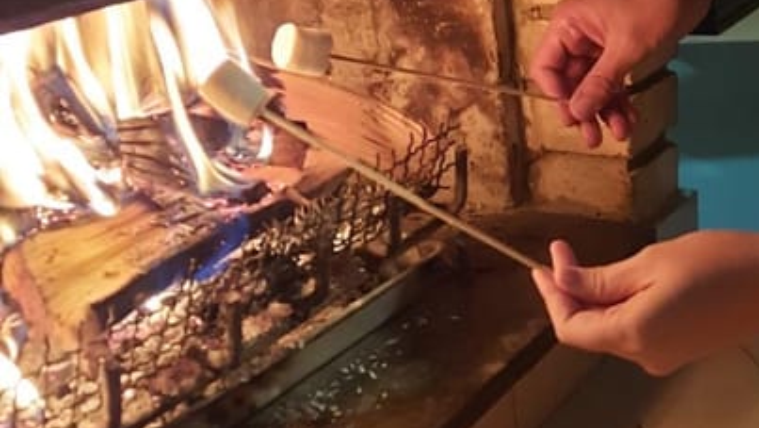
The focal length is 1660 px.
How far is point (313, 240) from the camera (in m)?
1.17
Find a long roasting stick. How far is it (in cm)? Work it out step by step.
Location: (258, 106)
Edge pixels: (209, 80), (533, 268)
Size in pixels = √((533 − 209)² + (268 − 80)²) = 375 px
True size ≈ 26.0 cm
Depth = focal length × true size ÷ size in pixels = 1660 × 26.0 ÷ 375 = 115.1 cm
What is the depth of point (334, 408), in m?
1.12
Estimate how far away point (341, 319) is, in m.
1.16
